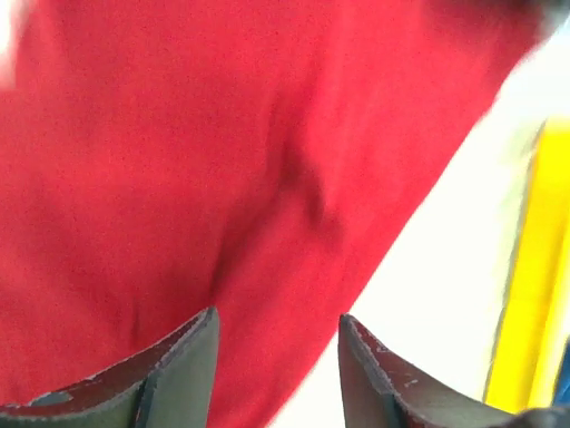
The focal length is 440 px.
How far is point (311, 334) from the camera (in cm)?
28.8
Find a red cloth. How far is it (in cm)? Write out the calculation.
Pixel: (233, 155)
Endpoints: (17, 52), (361, 288)
Size in the image = √((361 - 17)² + (288 - 52)²) = 417 px
Physical size ≈ 23.1 cm
Depth = focal length × physical size / size in the image = 440 × 23.1 / 417 = 24.4 cm
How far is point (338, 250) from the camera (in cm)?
28.9
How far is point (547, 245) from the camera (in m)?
0.392
